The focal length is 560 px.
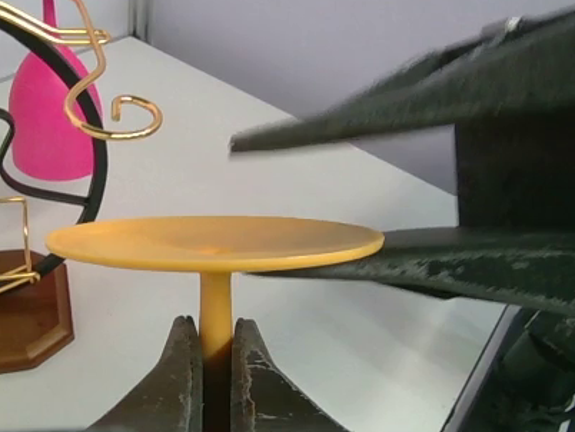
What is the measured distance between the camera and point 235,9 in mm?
873

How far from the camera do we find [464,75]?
12.1 centimetres

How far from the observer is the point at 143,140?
713mm

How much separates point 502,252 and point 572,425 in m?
0.473

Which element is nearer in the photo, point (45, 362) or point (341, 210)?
point (45, 362)

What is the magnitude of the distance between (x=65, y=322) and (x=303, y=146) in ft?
1.316

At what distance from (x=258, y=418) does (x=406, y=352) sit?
0.476m

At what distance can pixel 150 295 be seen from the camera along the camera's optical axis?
52.1 centimetres

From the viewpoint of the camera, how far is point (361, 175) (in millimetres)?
751

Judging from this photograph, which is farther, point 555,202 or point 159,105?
point 159,105

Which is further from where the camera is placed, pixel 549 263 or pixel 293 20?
pixel 293 20

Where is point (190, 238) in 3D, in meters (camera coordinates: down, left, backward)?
(0.006, 0.024, -0.137)

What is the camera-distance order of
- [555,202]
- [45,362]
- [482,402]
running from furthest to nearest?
[482,402] > [45,362] > [555,202]

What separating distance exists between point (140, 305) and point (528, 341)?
0.339 metres

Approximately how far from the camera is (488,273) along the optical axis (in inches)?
4.81

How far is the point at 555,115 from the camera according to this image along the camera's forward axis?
15.3cm

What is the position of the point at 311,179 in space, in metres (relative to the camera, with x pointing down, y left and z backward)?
(-0.045, -0.028, -0.720)

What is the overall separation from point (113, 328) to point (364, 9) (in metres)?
0.538

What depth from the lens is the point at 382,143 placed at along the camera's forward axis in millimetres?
832

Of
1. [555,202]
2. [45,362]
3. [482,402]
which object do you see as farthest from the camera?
[482,402]

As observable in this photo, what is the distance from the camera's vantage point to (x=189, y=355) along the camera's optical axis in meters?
0.113

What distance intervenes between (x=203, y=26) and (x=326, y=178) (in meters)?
0.368

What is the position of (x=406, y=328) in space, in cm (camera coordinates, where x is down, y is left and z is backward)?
(11.2, -11.7, -55.7)
